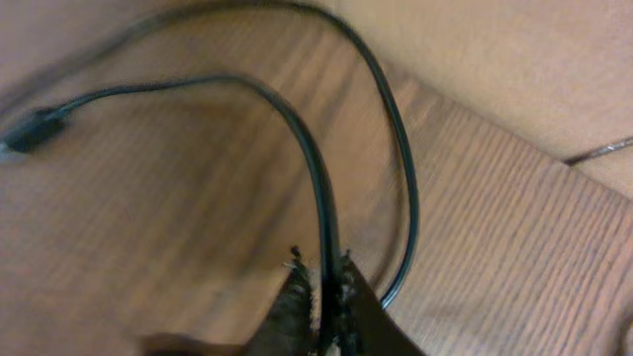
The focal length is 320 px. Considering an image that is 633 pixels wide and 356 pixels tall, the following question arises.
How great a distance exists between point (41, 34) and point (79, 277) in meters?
0.14

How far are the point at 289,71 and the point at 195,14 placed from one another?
67mm

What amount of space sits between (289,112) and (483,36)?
9.9 centimetres

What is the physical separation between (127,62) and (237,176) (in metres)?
0.09

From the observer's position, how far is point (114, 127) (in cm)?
17.0

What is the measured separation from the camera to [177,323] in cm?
14.9

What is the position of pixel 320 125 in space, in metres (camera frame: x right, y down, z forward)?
(0.004, -0.027, 0.171)

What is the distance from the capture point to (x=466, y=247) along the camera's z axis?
0.16m

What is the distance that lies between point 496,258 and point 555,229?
3.5 centimetres

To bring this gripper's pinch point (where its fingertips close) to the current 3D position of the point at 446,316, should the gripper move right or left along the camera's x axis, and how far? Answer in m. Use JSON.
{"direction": "right", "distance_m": 0.063}

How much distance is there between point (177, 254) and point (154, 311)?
0.03 meters

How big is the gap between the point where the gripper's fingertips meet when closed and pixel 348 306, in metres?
0.03

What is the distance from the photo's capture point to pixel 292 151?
0.549ft

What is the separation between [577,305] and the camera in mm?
152

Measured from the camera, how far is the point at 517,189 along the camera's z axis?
0.16 metres

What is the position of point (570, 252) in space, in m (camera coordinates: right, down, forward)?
(0.127, 0.038, 0.158)

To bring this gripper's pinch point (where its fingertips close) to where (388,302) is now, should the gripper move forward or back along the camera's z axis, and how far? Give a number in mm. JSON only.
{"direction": "forward", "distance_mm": 54}

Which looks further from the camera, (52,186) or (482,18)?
(52,186)

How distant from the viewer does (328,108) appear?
173 millimetres

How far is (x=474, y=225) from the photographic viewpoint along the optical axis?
0.16 m

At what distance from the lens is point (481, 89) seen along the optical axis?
167mm

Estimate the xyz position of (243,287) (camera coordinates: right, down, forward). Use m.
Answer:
(-0.033, 0.053, 0.152)

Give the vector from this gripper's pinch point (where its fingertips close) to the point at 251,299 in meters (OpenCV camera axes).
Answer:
(-0.029, 0.023, 0.056)

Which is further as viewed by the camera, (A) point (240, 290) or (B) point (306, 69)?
(B) point (306, 69)

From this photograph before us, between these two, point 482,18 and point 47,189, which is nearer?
point 482,18
